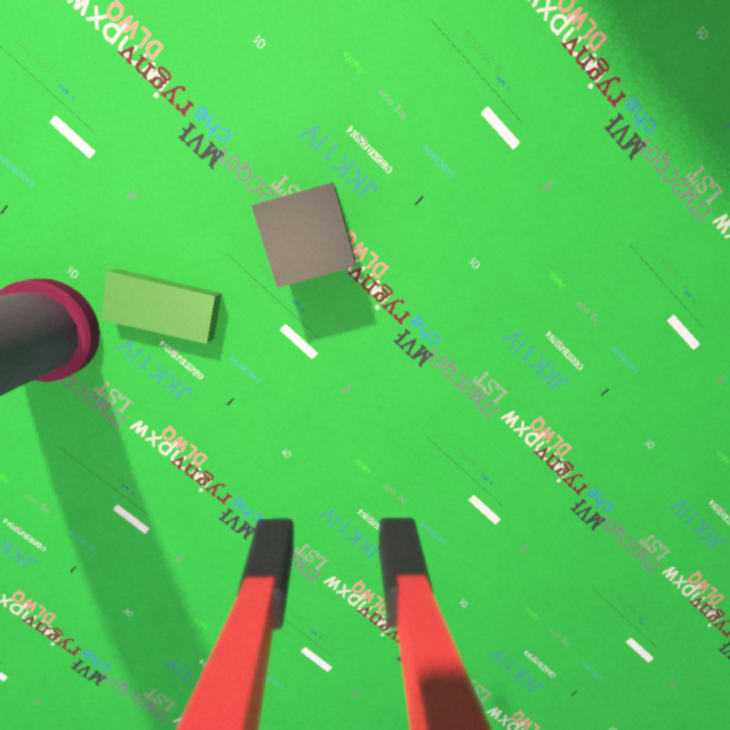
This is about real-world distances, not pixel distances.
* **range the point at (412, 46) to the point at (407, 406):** 30 cm
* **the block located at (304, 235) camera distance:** 38 cm
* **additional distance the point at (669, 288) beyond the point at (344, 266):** 7 cm
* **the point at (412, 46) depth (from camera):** 41 cm
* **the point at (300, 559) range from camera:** 53 cm
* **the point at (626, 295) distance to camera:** 46 cm
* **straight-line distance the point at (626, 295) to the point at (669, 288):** 4 cm
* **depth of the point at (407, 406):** 48 cm
